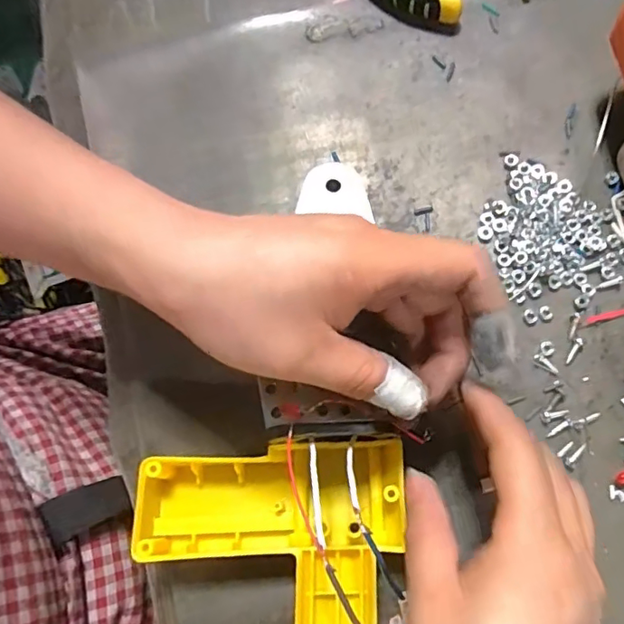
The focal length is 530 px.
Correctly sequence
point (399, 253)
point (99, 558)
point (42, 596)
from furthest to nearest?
point (99, 558) → point (42, 596) → point (399, 253)

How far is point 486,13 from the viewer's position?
301 millimetres

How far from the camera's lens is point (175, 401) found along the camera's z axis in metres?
0.273

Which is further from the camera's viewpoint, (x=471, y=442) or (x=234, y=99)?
(x=234, y=99)

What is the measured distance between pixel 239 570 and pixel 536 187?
0.796 feet

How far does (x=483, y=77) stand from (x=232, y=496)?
0.259 meters

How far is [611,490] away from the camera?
0.237 meters

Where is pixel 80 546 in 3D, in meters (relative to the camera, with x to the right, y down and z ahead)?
(-0.120, 0.126, 0.299)

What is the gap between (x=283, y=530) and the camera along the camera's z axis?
24.3cm

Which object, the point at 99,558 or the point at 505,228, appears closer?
the point at 505,228

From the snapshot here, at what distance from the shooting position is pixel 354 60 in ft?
0.995

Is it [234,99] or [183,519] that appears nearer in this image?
[183,519]

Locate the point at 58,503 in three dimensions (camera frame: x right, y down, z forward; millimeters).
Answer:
(-130, 102, 299)

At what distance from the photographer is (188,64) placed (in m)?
0.301

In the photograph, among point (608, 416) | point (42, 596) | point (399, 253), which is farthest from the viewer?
point (42, 596)

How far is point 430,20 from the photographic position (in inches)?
11.78

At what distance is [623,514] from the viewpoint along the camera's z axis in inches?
9.21

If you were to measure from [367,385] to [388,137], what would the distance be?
0.513 feet

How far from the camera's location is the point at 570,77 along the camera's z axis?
28.7 cm

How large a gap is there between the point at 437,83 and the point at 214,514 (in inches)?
9.96

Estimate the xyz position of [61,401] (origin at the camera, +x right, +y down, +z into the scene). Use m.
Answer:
(-0.153, 0.058, 0.359)

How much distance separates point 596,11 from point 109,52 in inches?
10.84

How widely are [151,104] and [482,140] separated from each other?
0.181 metres
